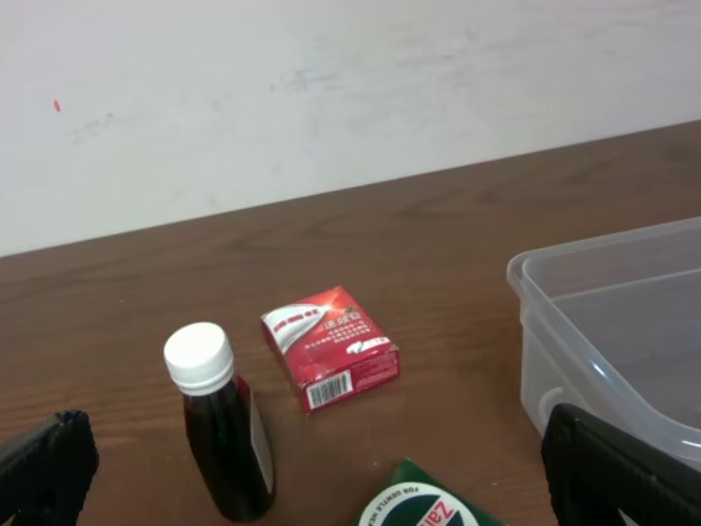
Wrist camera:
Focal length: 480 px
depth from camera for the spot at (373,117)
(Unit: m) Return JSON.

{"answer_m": 0.582}

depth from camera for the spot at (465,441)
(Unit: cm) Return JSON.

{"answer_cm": 28.8}

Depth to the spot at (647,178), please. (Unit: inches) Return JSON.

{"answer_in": 21.8}

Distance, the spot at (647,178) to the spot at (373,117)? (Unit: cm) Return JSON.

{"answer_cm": 31.4}

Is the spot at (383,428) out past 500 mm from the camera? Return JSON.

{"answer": false}

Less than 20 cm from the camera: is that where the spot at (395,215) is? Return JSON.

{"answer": false}

